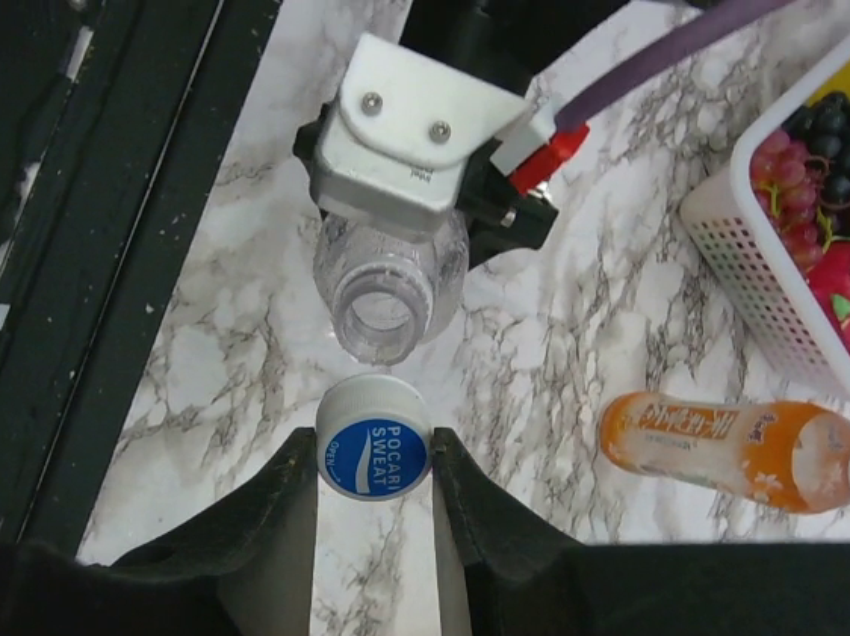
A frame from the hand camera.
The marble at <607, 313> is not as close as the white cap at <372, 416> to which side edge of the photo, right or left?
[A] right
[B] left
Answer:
B
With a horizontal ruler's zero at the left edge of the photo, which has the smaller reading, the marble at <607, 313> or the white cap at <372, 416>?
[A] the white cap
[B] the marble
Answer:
A
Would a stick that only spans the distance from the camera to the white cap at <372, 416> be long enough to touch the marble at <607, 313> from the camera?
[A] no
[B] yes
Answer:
A
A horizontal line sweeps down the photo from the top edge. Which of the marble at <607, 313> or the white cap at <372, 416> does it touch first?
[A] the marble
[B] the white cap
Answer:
A
